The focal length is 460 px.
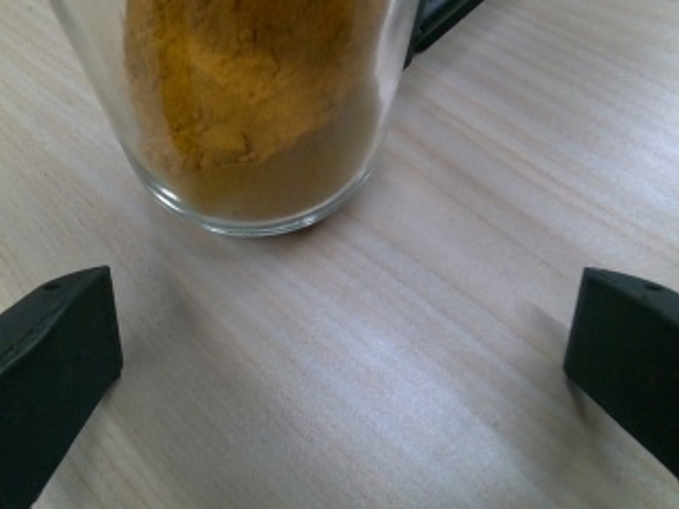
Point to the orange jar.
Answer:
[262,117]

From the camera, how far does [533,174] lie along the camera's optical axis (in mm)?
163

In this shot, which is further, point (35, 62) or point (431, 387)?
point (35, 62)

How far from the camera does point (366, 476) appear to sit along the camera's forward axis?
0.113 meters

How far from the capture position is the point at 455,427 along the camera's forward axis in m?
0.121

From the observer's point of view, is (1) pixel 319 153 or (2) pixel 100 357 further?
(1) pixel 319 153

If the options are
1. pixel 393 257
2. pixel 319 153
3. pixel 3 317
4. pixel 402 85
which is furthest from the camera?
pixel 402 85

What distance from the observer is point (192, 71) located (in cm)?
8.2

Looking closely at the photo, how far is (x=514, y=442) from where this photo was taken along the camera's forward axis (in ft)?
0.397

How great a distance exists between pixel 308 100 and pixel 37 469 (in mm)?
81

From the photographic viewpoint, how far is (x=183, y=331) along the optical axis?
12.6cm

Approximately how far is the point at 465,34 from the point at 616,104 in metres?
0.064

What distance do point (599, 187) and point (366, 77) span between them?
4.09 inches

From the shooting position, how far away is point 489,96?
18.0cm

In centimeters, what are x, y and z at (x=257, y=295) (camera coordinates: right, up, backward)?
(-2.4, -1.2, -13.3)

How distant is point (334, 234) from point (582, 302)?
7.3 centimetres

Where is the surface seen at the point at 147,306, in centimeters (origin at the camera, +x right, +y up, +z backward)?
(-5.5, -1.5, -12.8)

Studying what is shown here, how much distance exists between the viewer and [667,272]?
0.487 ft
